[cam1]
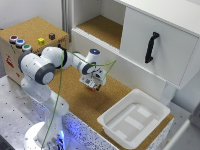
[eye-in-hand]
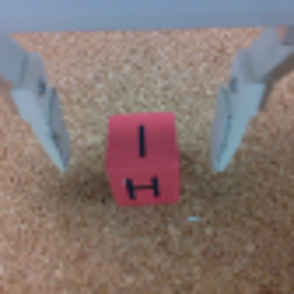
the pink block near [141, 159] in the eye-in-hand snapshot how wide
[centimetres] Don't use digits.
Three centimetres.
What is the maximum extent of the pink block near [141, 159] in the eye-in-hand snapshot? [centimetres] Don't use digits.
Five centimetres.
